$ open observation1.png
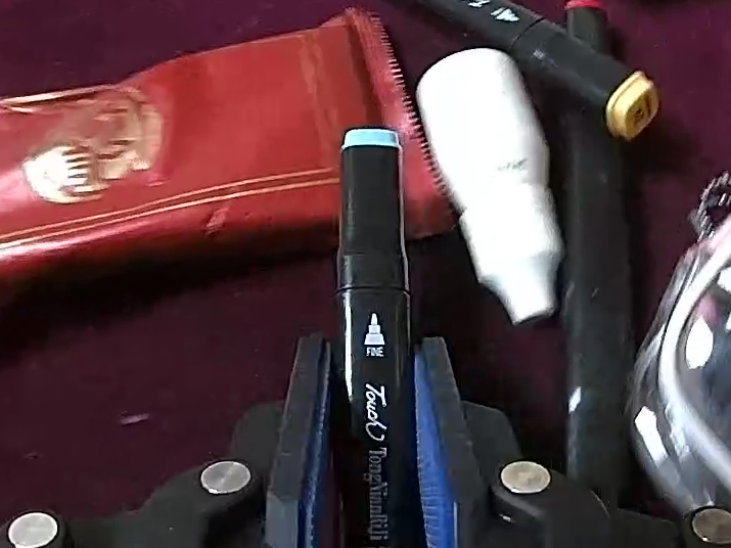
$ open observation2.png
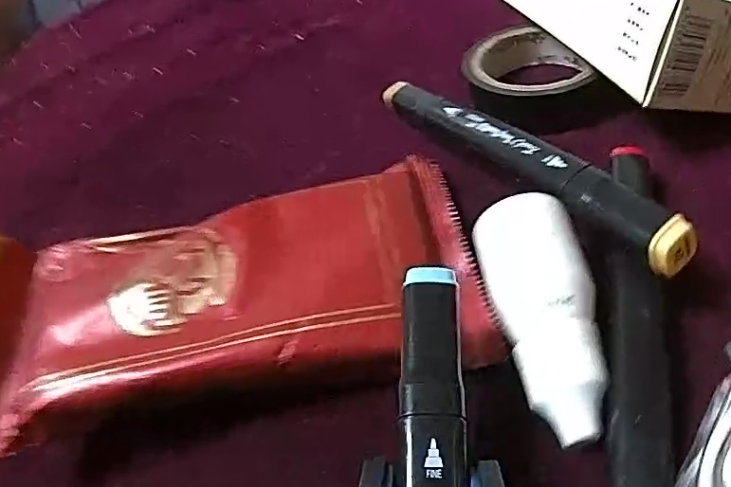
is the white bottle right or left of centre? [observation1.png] right
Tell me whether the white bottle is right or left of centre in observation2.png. right
